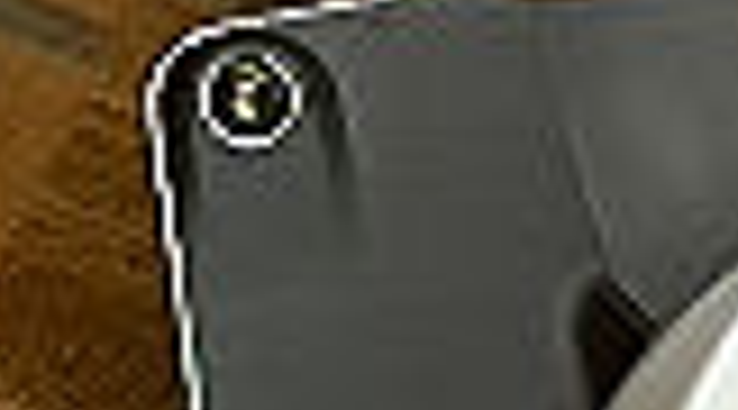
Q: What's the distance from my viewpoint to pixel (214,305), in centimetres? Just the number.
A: 44
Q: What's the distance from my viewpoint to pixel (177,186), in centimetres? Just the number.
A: 46
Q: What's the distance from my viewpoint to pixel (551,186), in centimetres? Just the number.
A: 47
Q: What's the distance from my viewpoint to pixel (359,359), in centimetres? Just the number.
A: 43
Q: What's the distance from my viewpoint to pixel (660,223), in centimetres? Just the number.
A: 48
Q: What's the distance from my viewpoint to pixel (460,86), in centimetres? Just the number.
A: 48
